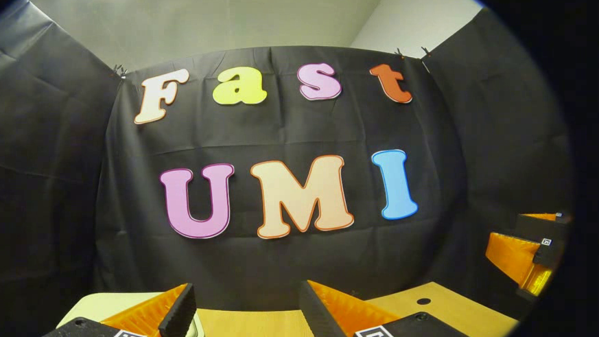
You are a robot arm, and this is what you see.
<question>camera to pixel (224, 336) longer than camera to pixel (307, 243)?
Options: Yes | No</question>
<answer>No</answer>
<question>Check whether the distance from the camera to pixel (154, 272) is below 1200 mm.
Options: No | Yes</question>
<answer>Yes</answer>
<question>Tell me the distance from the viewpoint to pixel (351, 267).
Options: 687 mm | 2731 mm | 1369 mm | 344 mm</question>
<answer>687 mm</answer>
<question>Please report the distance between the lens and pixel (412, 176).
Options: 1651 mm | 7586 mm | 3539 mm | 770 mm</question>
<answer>770 mm</answer>
